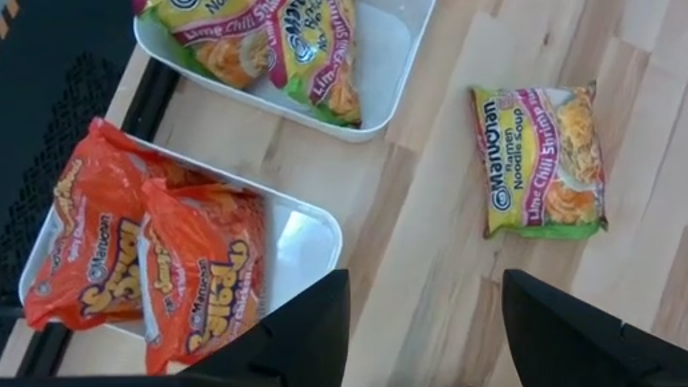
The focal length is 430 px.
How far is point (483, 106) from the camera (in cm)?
37.5
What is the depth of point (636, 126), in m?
0.41
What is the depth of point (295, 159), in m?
0.39
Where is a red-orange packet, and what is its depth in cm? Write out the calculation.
Position in the image: (84, 290)
Edges: (64, 324), (144, 149)
Span in the image = √((144 − 64)² + (324 − 149)²) = 192 px
True span ≈ 12.6 cm
Distance from the camera = focal length × true span ÷ span in the image = 430 × 12.6 ÷ 192 = 28.2 cm
